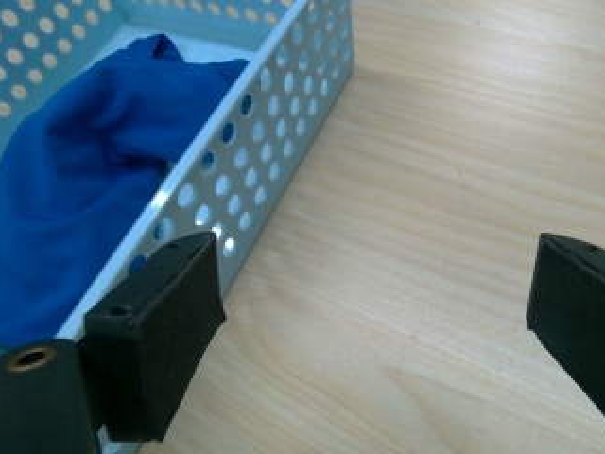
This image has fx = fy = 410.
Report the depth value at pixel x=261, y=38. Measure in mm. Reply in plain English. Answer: The camera is 277 mm from pixel x=261, y=38.
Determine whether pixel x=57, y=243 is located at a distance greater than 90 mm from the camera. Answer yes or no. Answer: Yes.
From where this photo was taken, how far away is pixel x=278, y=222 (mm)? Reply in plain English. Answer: Around 221 mm.
